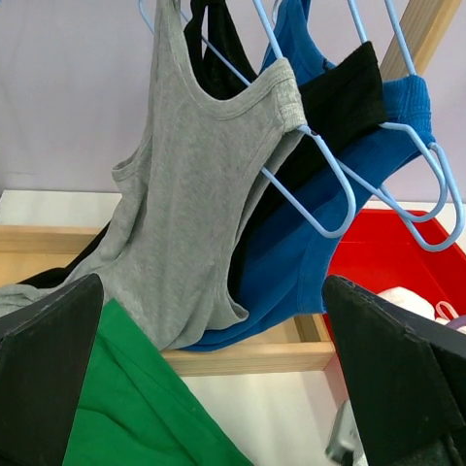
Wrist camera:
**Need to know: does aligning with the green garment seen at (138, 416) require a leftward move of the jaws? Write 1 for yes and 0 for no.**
1

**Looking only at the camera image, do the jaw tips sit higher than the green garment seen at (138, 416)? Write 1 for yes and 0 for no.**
1

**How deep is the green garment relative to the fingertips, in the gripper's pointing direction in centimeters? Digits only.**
4.1

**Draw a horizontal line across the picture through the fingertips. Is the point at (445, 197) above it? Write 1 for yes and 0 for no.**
1

